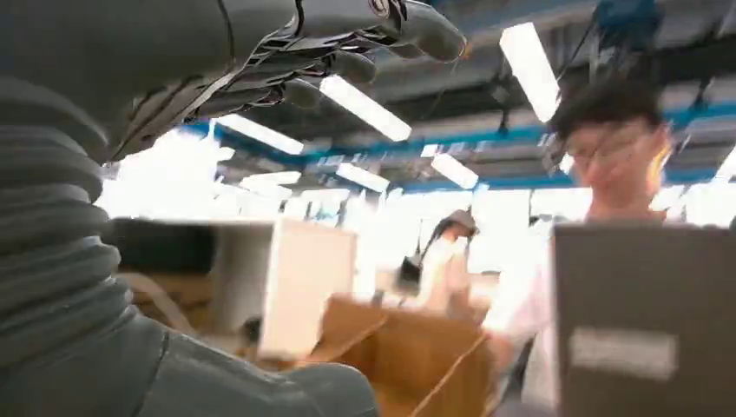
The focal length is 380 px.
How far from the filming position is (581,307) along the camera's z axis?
32.8 cm

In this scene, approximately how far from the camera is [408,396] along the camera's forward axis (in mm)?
310

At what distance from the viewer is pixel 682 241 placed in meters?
0.291

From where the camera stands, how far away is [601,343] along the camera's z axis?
0.324 metres

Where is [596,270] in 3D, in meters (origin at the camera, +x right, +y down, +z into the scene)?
(0.189, 0.048, 0.321)

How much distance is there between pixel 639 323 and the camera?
30.9 centimetres

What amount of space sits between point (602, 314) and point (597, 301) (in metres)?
0.012

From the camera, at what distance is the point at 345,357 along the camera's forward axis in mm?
312

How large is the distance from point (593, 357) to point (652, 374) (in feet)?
0.144

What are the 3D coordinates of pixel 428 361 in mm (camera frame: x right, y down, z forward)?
(43, 122, 311)

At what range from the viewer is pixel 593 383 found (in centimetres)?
33.3

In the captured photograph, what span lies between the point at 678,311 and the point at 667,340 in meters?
0.027

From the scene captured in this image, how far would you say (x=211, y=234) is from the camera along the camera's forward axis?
0.835 meters

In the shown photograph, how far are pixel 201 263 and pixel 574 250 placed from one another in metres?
0.738

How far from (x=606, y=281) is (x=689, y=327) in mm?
66

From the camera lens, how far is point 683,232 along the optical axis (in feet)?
0.952

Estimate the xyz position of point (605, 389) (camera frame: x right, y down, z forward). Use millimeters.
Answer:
(203, 155, 329)

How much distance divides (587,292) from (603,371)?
2.85 inches
